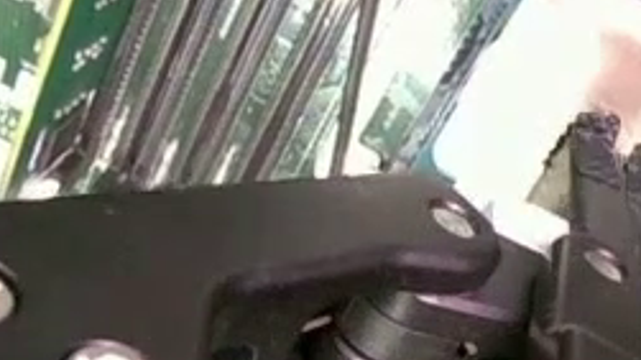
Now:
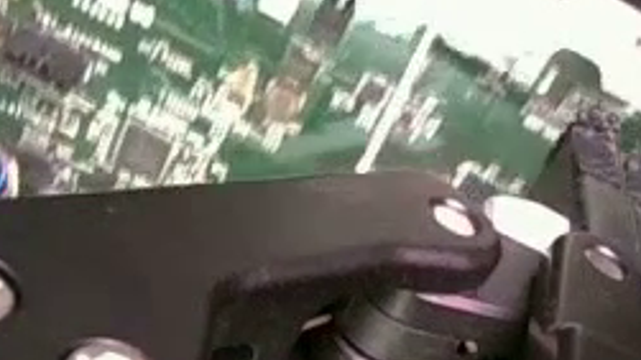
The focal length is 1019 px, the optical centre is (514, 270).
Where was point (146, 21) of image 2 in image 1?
hidden
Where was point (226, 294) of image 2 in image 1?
on the gripper
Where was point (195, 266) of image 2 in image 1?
on the gripper
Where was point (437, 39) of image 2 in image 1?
hidden
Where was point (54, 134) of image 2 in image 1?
out of view
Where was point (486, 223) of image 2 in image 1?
on the gripper
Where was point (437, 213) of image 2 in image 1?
on the gripper
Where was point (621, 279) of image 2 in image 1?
on the gripper
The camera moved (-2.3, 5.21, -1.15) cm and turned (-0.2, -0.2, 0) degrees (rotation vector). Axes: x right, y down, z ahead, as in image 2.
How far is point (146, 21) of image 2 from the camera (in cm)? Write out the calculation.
Same point in image 1: hidden, so can't triangulate
Estimated depth ≈ 21.8 cm
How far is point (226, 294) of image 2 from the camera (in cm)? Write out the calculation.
Same point in image 1: it moves with the camera, so can't triangulate
Estimated depth ≈ 8.6 cm
